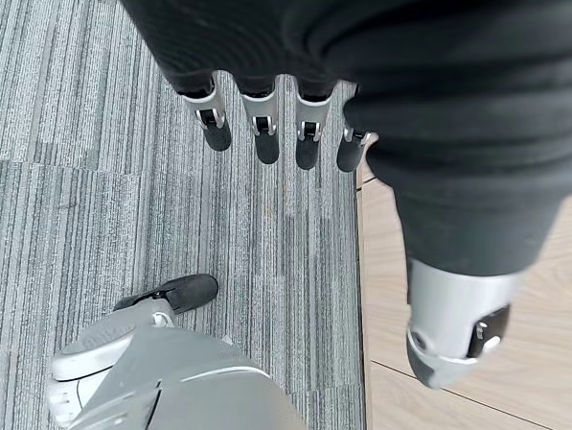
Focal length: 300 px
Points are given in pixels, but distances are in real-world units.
Measure how far pixel <292, 367> and pixel <521, 325> are from each other. No need to be exact. 42 centimeters
Quick one: pixel <521, 325> nearer the lens than pixel <227, 152>? Yep
Find the depth of pixel <219, 291>. No need to be exact. 59 centimeters
